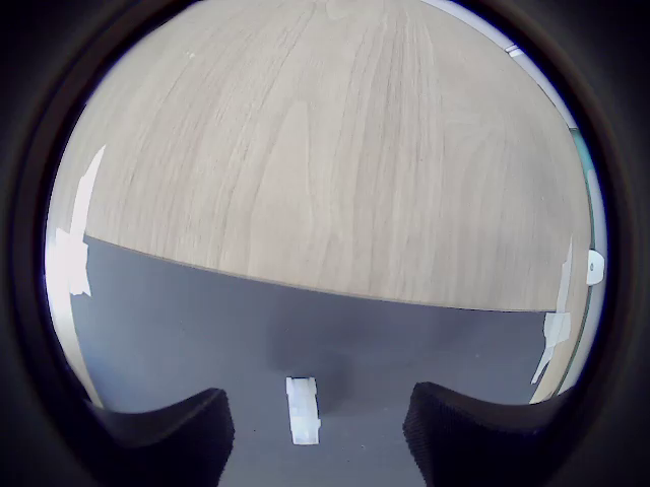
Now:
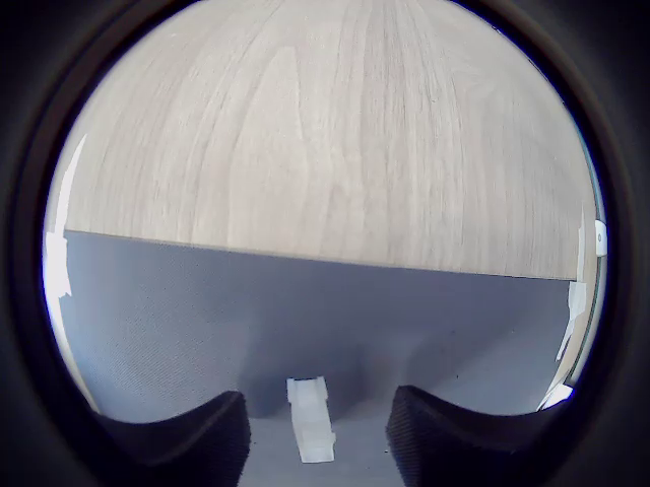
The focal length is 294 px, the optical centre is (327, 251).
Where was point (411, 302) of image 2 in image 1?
[386, 327]
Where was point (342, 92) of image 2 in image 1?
[344, 154]
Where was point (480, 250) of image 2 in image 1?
[448, 288]
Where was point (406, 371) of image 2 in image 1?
[380, 380]
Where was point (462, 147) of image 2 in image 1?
[441, 201]
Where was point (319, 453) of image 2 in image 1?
[307, 436]
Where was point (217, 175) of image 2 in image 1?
[241, 218]
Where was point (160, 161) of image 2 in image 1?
[191, 198]
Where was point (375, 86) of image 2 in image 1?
[372, 148]
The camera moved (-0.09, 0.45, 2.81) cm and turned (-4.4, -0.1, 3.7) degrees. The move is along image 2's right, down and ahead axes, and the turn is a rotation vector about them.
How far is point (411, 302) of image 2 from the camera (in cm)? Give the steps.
Same point in image 1: (386, 327)
Lens distortion: small
With the camera's turn undone = (386, 327) rotated by (4.4, 0.1, -3.7) degrees = (390, 299)
Shift in x = 390 − 411 = -21 px
Pixels from centre = 390 − 327 = 63 px
Depth = (focal length × move right − pixels from centre × move ahead) ÷ shift = (294 × (-0.09) − 63 × 2.81) ÷ (-21) = (-26.46 − 177.03) ÷ (-21) = -203.49 ÷ (-21) = 9.7 cm
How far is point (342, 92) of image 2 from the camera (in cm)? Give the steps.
Same point in image 1: (344, 154)
Lens distortion: too large to triangulate
Estimated depth ≈ 8.2 cm
